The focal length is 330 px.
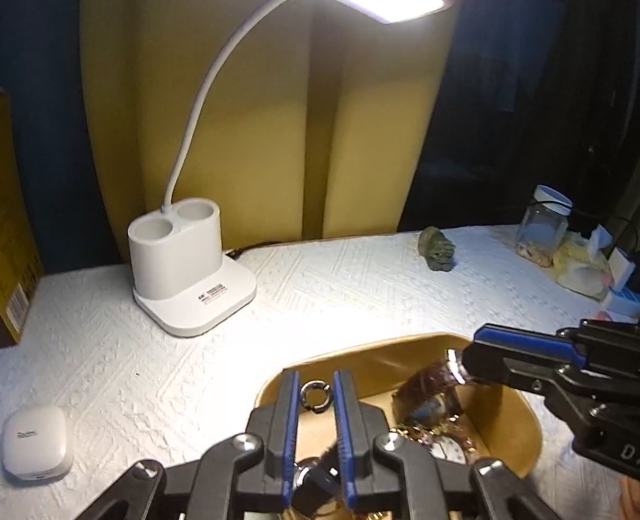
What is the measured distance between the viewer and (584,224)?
402mm

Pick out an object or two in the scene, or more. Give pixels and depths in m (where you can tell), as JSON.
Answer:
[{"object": "glass jar", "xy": [543, 224]}, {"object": "brown-strapped watch", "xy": [427, 384], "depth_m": 0.175}, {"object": "steel ring", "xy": [316, 395]}, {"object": "white earbud case", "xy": [35, 445]}, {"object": "grey-green stone", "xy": [437, 248], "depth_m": 0.369}, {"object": "white desk lamp", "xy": [190, 272], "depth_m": 0.274}]

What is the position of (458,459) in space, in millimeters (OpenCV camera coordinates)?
(93, 129, 171)

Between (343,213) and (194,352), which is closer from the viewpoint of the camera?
(194,352)

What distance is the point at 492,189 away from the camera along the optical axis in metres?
0.542

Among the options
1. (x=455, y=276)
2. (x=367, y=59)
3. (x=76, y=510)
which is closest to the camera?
(x=76, y=510)

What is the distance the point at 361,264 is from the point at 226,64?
0.832ft

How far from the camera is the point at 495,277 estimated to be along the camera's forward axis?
38.3 centimetres

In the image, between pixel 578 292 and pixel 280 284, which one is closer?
pixel 280 284

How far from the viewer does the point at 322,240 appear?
0.403 m

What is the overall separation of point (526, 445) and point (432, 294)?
0.665 feet

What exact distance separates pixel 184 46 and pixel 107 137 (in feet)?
0.411

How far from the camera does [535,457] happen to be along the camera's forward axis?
0.132 meters

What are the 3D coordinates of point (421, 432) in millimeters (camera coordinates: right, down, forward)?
(67, 110, 182)

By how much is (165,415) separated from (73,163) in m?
0.276

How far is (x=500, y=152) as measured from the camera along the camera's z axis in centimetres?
52.1

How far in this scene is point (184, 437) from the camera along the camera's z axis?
17.4cm

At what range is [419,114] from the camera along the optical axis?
313mm
